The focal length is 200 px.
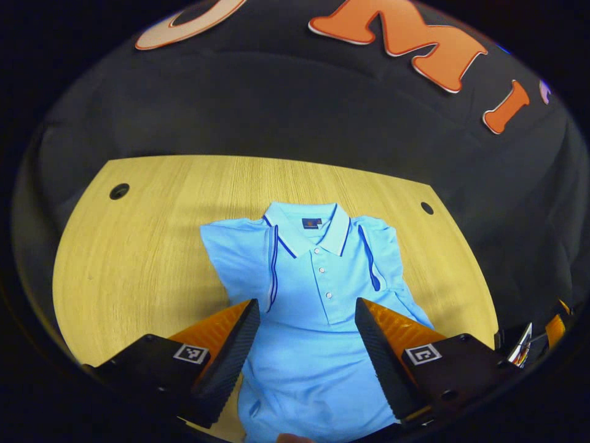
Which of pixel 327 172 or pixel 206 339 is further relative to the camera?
pixel 327 172

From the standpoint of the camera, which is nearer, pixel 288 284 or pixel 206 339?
pixel 206 339

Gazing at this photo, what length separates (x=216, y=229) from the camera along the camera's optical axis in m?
0.314

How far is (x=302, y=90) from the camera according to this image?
0.296 m

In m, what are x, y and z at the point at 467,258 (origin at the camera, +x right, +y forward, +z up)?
(0.524, 0.419, -0.124)

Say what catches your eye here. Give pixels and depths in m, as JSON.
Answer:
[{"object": "wooden table", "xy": [148, 258], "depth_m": 0.258}, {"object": "light blue polo shirt", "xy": [314, 288], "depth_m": 0.290}]

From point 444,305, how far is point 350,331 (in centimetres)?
25.4

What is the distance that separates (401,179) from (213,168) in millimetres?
573

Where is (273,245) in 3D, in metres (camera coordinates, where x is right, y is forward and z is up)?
(-0.036, 0.319, -0.044)

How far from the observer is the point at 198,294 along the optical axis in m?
0.248

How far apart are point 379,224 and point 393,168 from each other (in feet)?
0.873

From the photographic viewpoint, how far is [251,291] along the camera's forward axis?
0.263 m

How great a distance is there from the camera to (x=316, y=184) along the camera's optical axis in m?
0.459

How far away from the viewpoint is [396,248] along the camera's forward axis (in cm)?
36.6

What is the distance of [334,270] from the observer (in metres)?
0.318

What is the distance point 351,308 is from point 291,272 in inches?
4.65

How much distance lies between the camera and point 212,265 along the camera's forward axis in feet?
0.926

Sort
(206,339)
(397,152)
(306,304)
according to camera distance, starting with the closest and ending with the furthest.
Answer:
(206,339), (306,304), (397,152)
